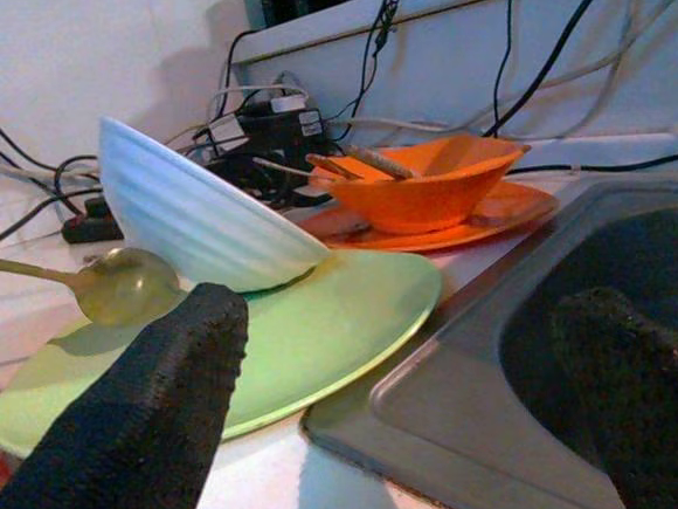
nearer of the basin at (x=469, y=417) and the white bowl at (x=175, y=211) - The basin.
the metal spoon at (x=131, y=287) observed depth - 24.5 centimetres.
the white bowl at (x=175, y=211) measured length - 12.3 centimetres.
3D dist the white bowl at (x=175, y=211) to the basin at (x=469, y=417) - 17.9 centimetres.
